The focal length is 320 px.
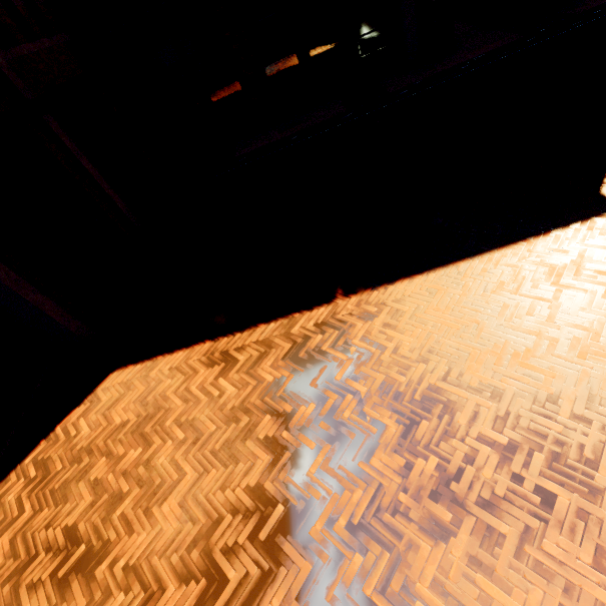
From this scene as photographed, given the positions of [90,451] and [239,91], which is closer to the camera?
[90,451]

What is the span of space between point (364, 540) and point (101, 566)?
2926mm

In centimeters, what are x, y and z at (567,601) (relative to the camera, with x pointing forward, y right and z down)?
(228, 187, 212)

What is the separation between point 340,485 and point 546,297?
3200mm

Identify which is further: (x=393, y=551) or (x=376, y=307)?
(x=376, y=307)

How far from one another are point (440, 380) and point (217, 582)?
301cm

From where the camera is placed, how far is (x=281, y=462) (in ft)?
11.8

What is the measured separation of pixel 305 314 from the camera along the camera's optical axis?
4957 mm

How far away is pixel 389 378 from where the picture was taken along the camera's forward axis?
12.5 ft

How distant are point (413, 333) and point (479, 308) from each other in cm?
86

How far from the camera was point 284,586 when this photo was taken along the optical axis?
2854 mm

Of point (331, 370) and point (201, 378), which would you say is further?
point (201, 378)

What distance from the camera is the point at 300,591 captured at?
110 inches

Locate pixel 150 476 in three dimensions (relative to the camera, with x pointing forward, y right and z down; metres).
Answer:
(4.02, -1.92, 2.19)

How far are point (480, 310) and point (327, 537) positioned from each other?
10.0ft

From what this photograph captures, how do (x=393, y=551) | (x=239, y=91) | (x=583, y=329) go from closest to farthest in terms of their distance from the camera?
(x=393, y=551)
(x=583, y=329)
(x=239, y=91)

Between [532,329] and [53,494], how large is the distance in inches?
254

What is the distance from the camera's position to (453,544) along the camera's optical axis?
2.67 meters

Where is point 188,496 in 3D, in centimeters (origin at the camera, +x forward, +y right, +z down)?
(368, -132, 224)

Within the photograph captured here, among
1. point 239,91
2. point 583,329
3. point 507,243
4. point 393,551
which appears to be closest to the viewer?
point 393,551

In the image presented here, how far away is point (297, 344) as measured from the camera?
461 cm

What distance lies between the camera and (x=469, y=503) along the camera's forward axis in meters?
2.81

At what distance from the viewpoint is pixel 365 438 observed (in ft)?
11.3
